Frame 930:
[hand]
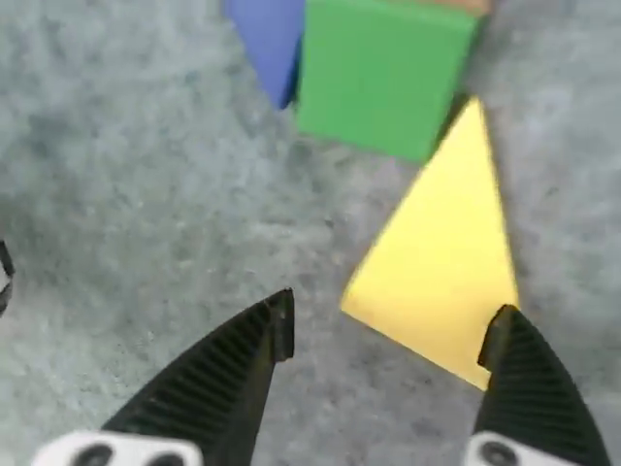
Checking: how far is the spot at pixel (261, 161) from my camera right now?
12.9 centimetres
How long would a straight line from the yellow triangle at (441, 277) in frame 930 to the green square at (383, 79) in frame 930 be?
5.7 centimetres
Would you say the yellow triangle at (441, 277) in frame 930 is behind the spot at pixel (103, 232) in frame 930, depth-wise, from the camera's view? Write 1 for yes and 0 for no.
0
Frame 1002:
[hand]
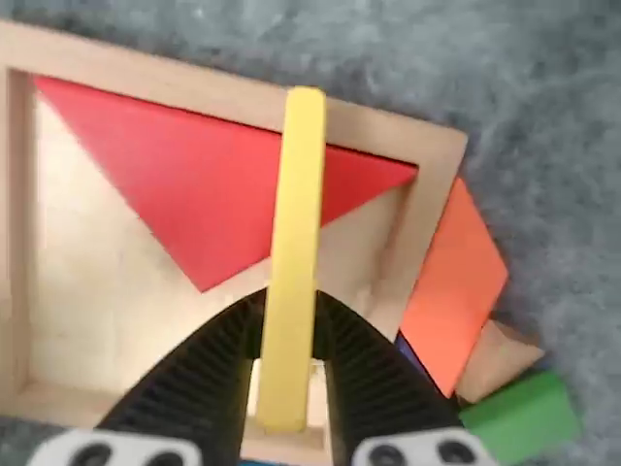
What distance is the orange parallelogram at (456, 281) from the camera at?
12.6 centimetres
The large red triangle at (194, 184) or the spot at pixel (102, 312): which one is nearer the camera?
the large red triangle at (194, 184)
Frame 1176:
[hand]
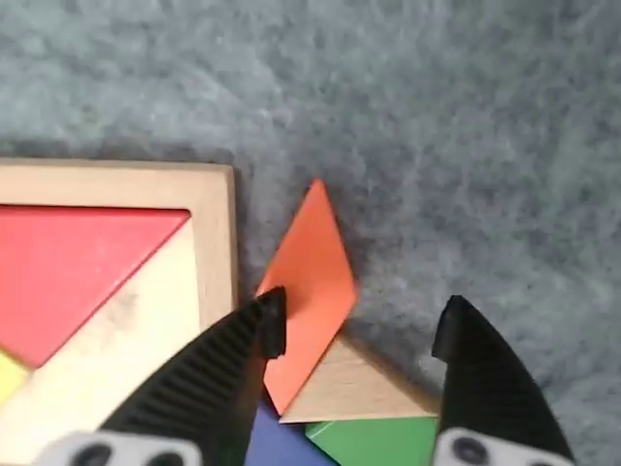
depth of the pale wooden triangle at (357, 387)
12.9 centimetres
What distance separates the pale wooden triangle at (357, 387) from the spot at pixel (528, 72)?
9.4 centimetres
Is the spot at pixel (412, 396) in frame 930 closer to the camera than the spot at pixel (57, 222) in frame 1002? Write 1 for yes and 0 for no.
0
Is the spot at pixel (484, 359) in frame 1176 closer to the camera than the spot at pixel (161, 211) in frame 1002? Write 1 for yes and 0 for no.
1
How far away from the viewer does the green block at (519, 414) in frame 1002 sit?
13.7 centimetres
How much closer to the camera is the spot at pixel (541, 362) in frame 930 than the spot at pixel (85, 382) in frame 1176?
4.4 centimetres
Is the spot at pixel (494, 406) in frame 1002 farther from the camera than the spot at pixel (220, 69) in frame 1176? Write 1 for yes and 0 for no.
1
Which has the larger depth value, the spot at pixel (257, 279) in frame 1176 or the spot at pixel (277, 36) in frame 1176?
the spot at pixel (257, 279) in frame 1176
